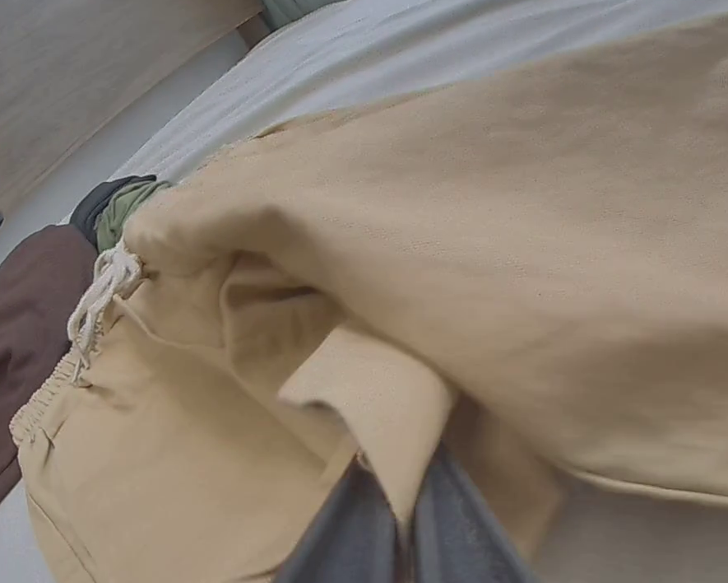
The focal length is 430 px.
I'm trying to tell which is farther from the camera, pixel <489, 49> or pixel <97, 59>. Answer in a sentence. Answer: Out of pixel <489, 49> and pixel <97, 59>, the one further from the camera is pixel <97, 59>.
Depth estimate for pixel <194, 268>, please. Answer in a sentence. Answer: Along the camera's viewing axis, pixel <194, 268> is 14.7 cm out.
Say the depth of pixel <84, 322>. Answer in a sentence. Answer: The distance from the camera to pixel <84, 322> is 27.4 cm.
Estimate depth: pixel <76, 67>. Answer in a sentence. Answer: The estimated depth of pixel <76, 67> from the camera is 75.0 cm.
distance from camera to pixel <182, 136>? Answer in a sentence. Answer: Seen from the camera, pixel <182, 136> lies at a depth of 65.9 cm.
In three-dimensional space, how far apart are pixel <182, 136> and pixel <99, 305>? Answer in a sentence. Answer: Measured point to point, pixel <182, 136> and pixel <99, 305> are 49.7 cm apart.
